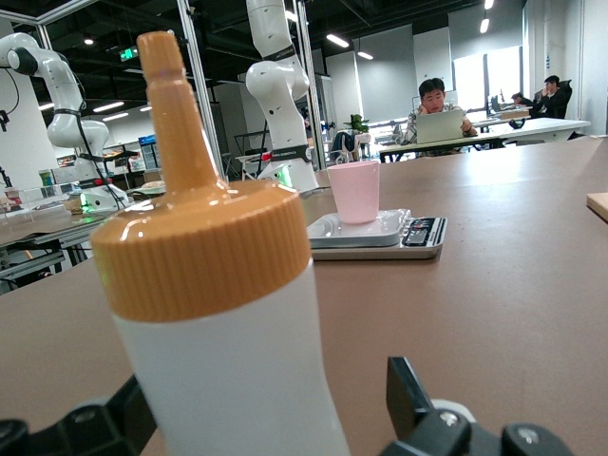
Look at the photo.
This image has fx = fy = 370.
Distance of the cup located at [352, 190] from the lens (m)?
It's about 0.510 m away.
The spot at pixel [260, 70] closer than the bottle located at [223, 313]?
No.
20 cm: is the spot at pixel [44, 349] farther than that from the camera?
Yes.
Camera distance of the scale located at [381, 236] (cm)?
About 46.9 cm.
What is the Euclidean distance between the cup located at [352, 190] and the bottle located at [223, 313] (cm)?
They're about 44.7 cm apart.
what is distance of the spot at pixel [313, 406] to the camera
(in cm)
Its depth is about 9.6 cm.
